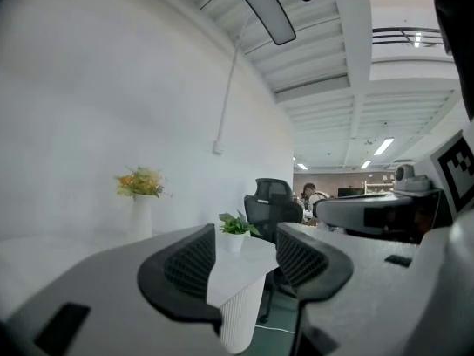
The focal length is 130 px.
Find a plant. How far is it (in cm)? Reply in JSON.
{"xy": [237, 227], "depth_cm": 56.3}
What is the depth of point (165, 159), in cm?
66.1
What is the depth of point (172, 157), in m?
0.698
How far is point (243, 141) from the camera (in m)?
1.276
